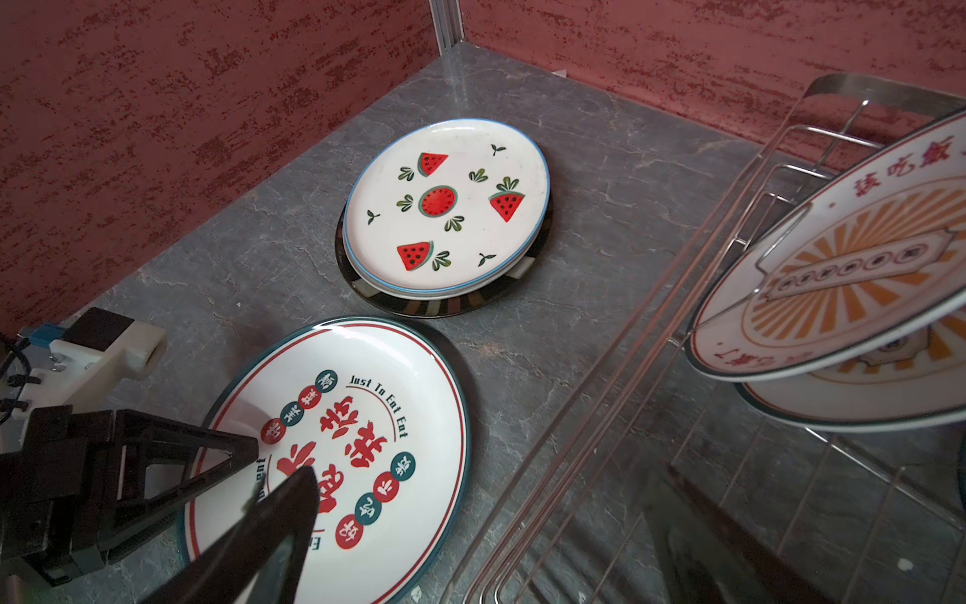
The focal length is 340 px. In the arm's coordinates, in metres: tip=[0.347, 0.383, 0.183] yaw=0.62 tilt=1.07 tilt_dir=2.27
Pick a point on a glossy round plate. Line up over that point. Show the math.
Glossy round plate: pixel (867, 267)
Going straight down, the gripper lands at: (516, 522)
Offset right in the picture ~ 0.189 m
Offset up in the picture ~ 0.096 m
Picture right, in the arm's axes = (cos(yaw), sin(yaw)) = (cos(0.62), sin(0.62)) = (0.814, 0.581)
Picture up, in the arm's axes = (-sin(yaw), cos(yaw)) = (-0.581, 0.814)
Move = offset right * picture right + offset up * picture up = 0.189 * (0.814, 0.581) + 0.096 * (-0.581, 0.814) = (0.098, 0.188) m
Goal = tip + move = (0.347, 0.383) + (0.098, 0.188) = (0.445, 0.571) m
Distance to move = sqrt(0.098**2 + 0.188**2) = 0.212 m
Lined up before moving (within 0.02 m)? 0.212 >= 0.02, so no
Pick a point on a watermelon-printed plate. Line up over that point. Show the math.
Watermelon-printed plate: pixel (448, 200)
Going straight down, the gripper lands at: (516, 522)
Offset right in the picture ~ -0.050 m
Offset up in the picture ~ 0.258 m
Picture right, in the arm's axes = (cos(yaw), sin(yaw)) = (cos(0.62), sin(0.62)) = (0.814, 0.581)
Picture up, in the arm's axes = (-sin(yaw), cos(yaw)) = (-0.581, 0.814)
Move = offset right * picture right + offset up * picture up = -0.050 * (0.814, 0.581) + 0.258 * (-0.581, 0.814) = (-0.191, 0.181) m
Goal = tip + move = (0.347, 0.383) + (-0.191, 0.181) = (0.156, 0.564) m
Distance to move = sqrt((-0.191)**2 + 0.181**2) = 0.263 m
Lined up before moving (within 0.02 m)? 0.263 >= 0.02, so no
